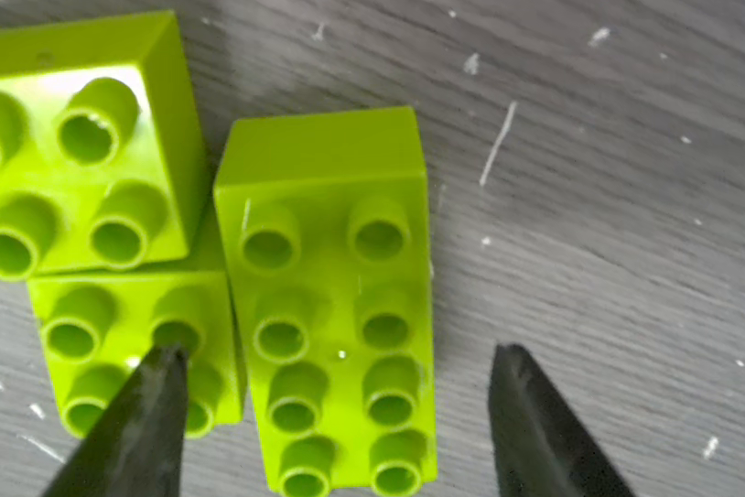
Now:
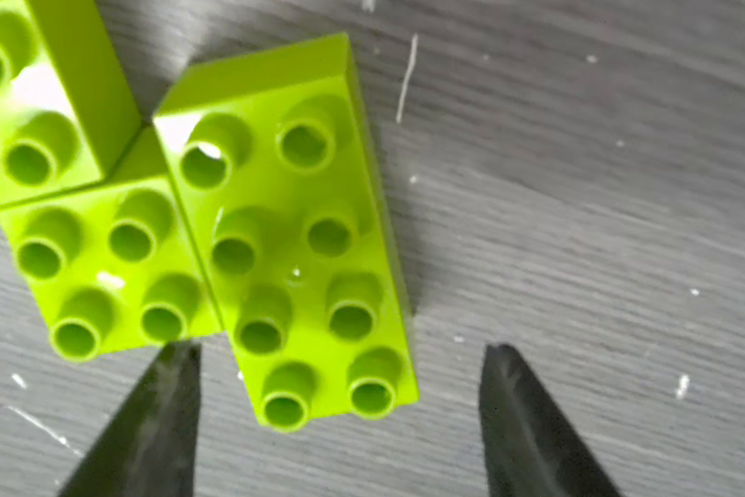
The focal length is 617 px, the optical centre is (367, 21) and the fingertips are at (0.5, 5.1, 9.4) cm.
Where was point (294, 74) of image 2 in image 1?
[381, 162]
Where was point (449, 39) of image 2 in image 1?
[548, 109]
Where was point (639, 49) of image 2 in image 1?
[733, 135]
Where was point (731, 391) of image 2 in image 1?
out of view
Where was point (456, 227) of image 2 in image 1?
[521, 289]
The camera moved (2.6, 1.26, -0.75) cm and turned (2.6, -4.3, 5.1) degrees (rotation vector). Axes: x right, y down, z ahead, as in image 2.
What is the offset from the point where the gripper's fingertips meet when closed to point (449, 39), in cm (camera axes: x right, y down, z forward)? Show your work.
In image 1: (548, 109)
Lens distortion: small
With the camera's turn undone = (548, 109) rotated by (-2.6, 4.3, -5.1) degrees = (610, 121)
Shift in x = 610 - 449 = 161 px
Pixels from centre = 610 - 367 = 243 px
Depth = (focal length * move right - pixels from centre * move ahead) / shift = (617 * 2.6 - 243 * (-0.75)) / 161 = (1604.2 - (-182.25)) / 161 = 1786.45 / 161 = 11.1 cm
Right of the camera = (x - centre x) * depth / focal length = (449 - 367) * 11.1 / 617 = 1.5 cm
Down from the camera = (y - centre y) * depth / focal length = (39 - 21) * 11.1 / 617 = 0.3 cm
From the fingertips = (right, down, depth) - fingertips = (1.5, 0.3, 11.1) - (0.5, 5.1, 9.4) = (1.0, -4.8, 1.7) cm
Between the fingers? no
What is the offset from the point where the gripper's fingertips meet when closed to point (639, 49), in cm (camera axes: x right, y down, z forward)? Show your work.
In image 1: (733, 135)
Lens distortion: small
With the camera's turn undone = (733, 135) rotated by (-2.6, 4.3, -5.1) degrees = (813, 133)
Shift in x = 813 - 639 = 174 px
Pixels from centre = 813 - 367 = 446 px
Depth = (focal length * move right - pixels from centre * move ahead) / shift = (617 * 2.6 - 446 * (-0.75)) / 174 = (1604.2 - (-334.5)) / 174 = 1938.7 / 174 = 11.1 cm
Right of the camera = (x - centre x) * depth / focal length = (639 - 367) * 11.1 / 617 = 4.9 cm
Down from the camera = (y - centre y) * depth / focal length = (49 - 21) * 11.1 / 617 = 0.5 cm
From the fingertips = (right, down, depth) - fingertips = (4.9, 0.5, 11.1) - (0.5, 5.1, 9.4) = (4.4, -4.6, 1.7) cm
Between the fingers? no
